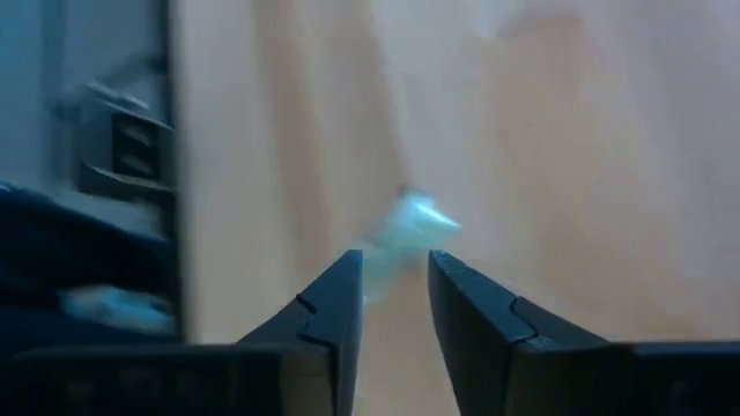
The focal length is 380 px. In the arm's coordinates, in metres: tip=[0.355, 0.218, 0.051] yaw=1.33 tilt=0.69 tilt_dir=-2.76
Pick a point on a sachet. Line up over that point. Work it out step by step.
Sachet: at (407, 225)
Going straight down, the gripper lands at: (450, 272)
Error right in the picture ≈ -0.016 m
Error up in the picture ≈ 0.020 m
Picture right, in the arm's axes = (cos(yaw), sin(yaw)) = (cos(1.33), sin(1.33)) = (0.238, 0.971)
Picture up, in the arm's axes = (-sin(yaw), cos(yaw)) = (-0.971, 0.238)
Move = error right · picture right + error up · picture up = -0.016 · (0.238, 0.971) + 0.020 · (-0.971, 0.238) = (-0.023, -0.011) m
Target = tip + move = (0.355, 0.218) + (-0.023, -0.011) = (0.332, 0.207) m
Length of the move = √((-0.023)² + (-0.011)²) = 0.025 m
Lined up to begin with (within 0.02 m)? 0.025 ≥ 0.02, so no
